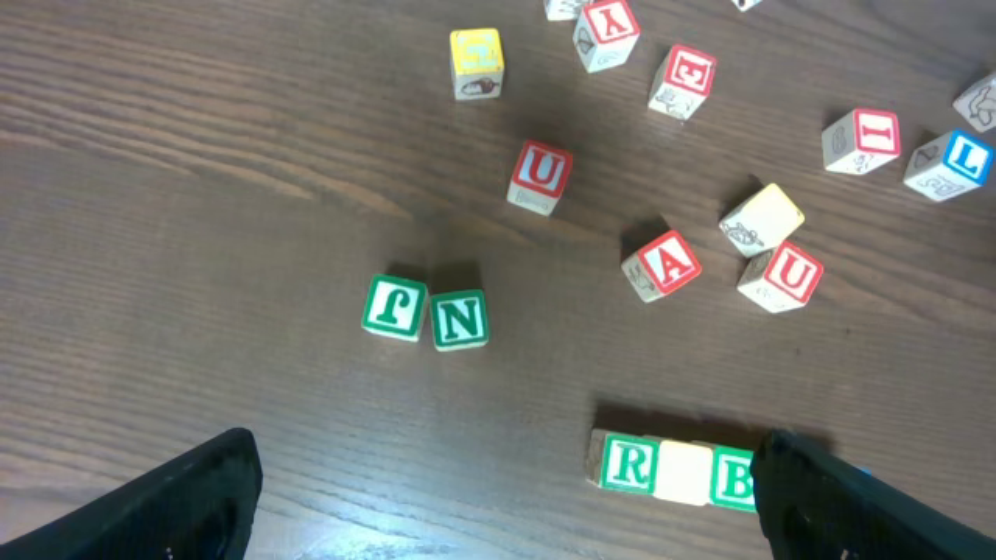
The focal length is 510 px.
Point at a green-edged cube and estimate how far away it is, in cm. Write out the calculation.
Position in the image: (461, 332)
Edges: (456, 293), (463, 349)
Apparent size = √((463 - 456)² + (349 - 293)²) = 56 px
Physical size ≈ 3.0 cm
Depth = focal length × physical size / apparent size = 510 × 3.0 / 56 = 27.3 cm
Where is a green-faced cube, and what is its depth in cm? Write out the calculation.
Position in the image: (396, 297)
Edges: (389, 336), (402, 279)
Apparent size = √((402 - 389)² + (336 - 279)²) = 58 px
Physical size ≈ 3.2 cm
Depth = focal length × physical size / apparent size = 510 × 3.2 / 58 = 28.1 cm
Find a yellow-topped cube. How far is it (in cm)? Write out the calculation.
Position in the image: (475, 55)
Edges: (451, 65), (502, 62)
Apparent size = √((502 - 451)² + (65 - 62)²) = 51 px
Physical size ≈ 3.1 cm
Depth = focal length × physical size / apparent size = 510 × 3.1 / 51 = 31.0 cm
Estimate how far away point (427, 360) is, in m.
0.30
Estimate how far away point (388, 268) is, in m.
0.31
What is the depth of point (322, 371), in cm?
29.2
